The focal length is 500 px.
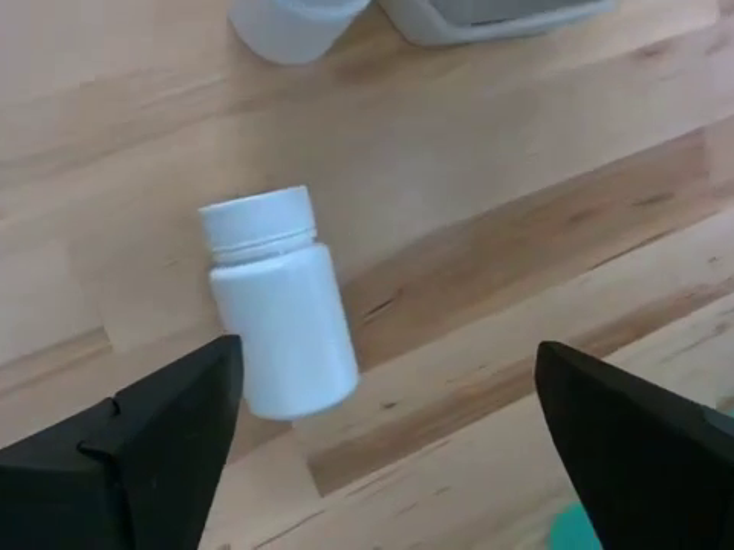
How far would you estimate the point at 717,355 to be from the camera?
26.4cm

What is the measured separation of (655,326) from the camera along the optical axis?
0.248 m

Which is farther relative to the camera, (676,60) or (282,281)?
(676,60)

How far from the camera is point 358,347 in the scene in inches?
7.89

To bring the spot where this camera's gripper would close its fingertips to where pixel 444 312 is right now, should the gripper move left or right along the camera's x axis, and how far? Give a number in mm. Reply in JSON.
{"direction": "right", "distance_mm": 26}

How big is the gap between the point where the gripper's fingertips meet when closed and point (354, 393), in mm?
98

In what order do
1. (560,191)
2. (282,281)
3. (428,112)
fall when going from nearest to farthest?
(282,281), (428,112), (560,191)

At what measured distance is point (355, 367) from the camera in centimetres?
16.8

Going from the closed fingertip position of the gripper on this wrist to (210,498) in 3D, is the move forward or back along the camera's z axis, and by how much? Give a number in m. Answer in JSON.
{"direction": "back", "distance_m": 0.022}

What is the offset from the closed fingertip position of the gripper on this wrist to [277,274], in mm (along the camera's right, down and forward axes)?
(-34, -20, 39)

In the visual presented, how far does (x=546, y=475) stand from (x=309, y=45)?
21.6 centimetres

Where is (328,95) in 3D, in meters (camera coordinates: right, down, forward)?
(-0.015, -0.066, 0.183)

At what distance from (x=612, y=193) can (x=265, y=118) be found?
158 millimetres

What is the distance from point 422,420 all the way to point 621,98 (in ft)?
0.551

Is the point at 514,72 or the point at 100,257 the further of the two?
the point at 514,72

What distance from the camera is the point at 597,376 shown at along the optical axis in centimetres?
8.8

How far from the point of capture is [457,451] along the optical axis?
22.2cm

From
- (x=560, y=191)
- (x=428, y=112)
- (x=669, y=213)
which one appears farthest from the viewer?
(x=669, y=213)

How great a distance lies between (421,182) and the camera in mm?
199

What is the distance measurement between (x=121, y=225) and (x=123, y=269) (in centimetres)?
1.5

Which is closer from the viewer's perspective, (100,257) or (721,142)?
(100,257)

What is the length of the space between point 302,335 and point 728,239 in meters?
0.231

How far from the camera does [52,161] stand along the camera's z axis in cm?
15.8

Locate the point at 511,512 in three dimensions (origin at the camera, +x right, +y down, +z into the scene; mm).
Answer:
(69, 113, 236)

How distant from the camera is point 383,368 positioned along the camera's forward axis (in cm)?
20.5

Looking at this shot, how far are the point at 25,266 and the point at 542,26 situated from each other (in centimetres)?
20.5

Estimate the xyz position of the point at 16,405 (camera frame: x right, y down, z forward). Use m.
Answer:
(-0.121, 0.045, 0.164)
